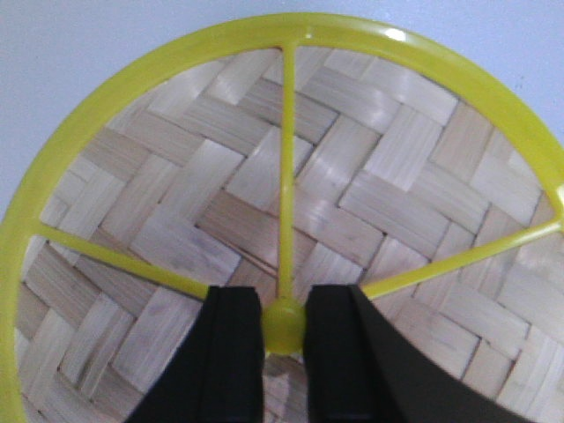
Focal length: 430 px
| viewer distance to the spot at 545,296 | 14 cm |
| distance from camera to the spot at 144,79 | 17 cm |
| Euclidean the spot at 367,233–the spot at 545,296 | 6 cm |
| the spot at 85,312 depth estimate | 14 cm |
| distance camera to the spot at 129,225 | 15 cm |
| distance from the spot at 144,79 to the spot at 182,331 | 10 cm |
| camera range to the spot at 182,331 | 14 cm |
| the spot at 156,300 distance from lens | 14 cm |
